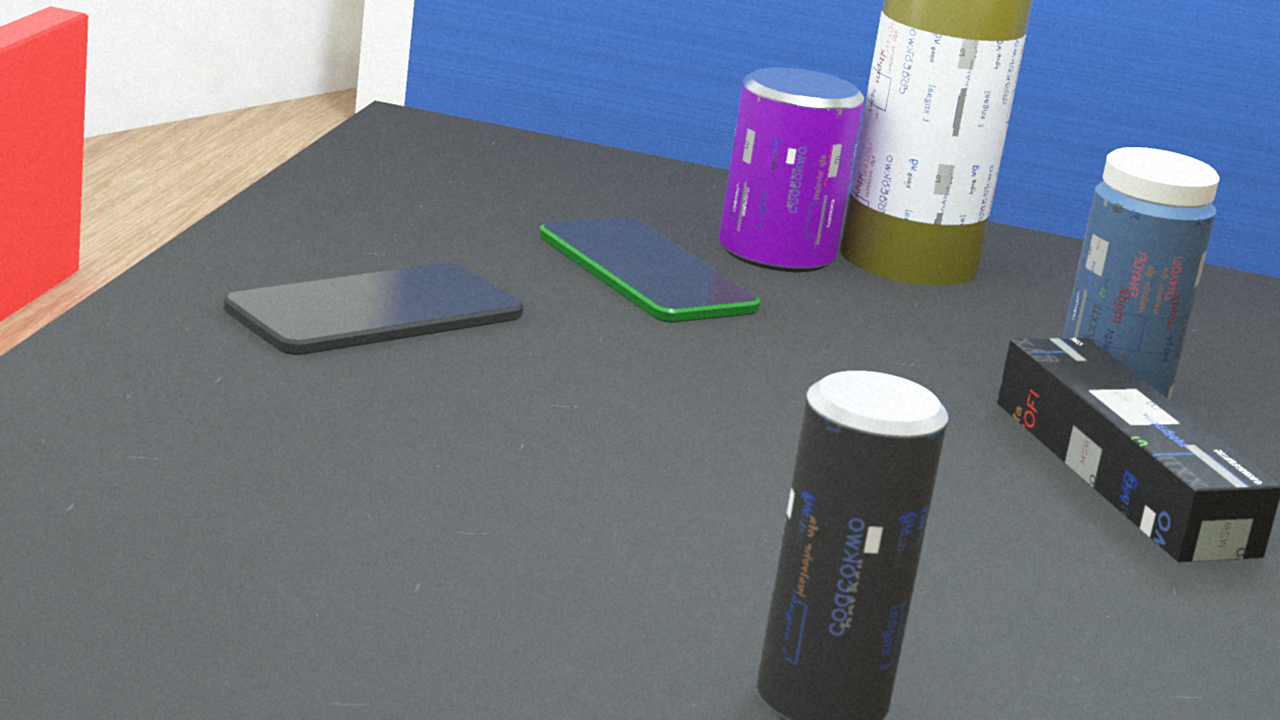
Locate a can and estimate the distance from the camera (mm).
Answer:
(790, 169), 1316 mm

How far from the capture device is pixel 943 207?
1.338 meters

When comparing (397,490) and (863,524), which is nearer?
(863,524)

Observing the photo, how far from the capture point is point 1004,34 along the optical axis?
1305 millimetres

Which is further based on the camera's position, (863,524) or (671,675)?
(671,675)

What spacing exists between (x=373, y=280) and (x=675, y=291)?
6.85 inches

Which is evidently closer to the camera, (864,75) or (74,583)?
(74,583)

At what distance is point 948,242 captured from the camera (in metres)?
1.349

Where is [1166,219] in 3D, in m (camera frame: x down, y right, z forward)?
(-0.074, 0.277, 1.159)

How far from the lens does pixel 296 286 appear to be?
119.2 centimetres

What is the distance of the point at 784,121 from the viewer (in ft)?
4.289

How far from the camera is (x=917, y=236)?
134.5 cm

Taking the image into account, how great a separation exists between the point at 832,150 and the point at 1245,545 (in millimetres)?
386

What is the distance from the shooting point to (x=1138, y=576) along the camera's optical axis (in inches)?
40.06

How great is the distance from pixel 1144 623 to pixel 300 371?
430 mm

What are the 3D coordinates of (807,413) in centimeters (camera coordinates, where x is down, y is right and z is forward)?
(2.0, 6.2, 82.0)

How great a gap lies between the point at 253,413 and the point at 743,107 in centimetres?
41.0

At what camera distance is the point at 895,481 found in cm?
80.8

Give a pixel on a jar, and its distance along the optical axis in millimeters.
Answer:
(1144, 260), 1169 millimeters
